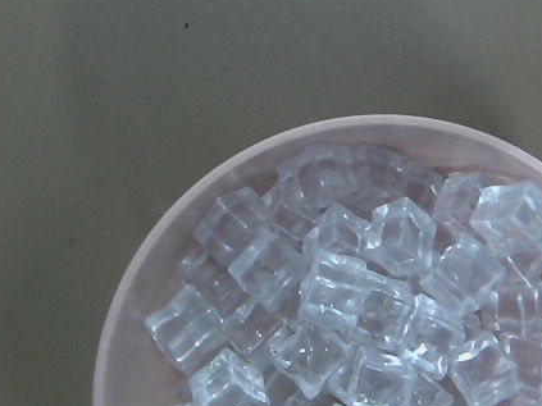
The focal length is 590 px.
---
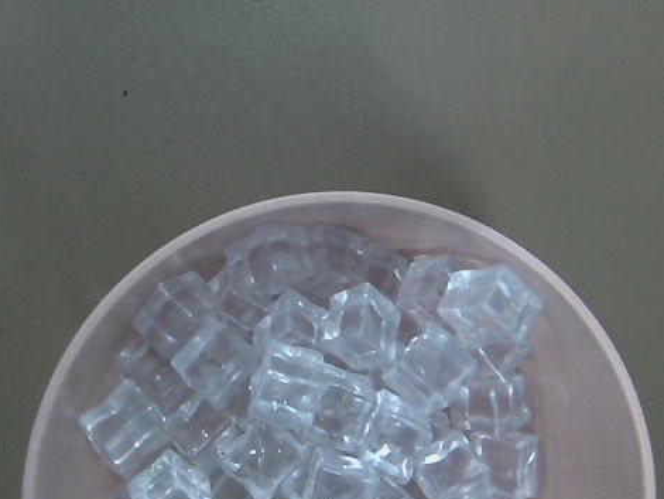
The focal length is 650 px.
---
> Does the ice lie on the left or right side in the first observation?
Left.
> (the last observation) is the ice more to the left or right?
Left.
